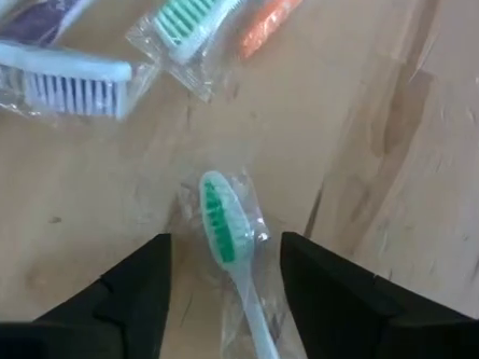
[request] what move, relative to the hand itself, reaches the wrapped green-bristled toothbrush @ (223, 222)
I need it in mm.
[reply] left by 3 millimetres, then up by 9 millimetres, then forward by 1 millimetre
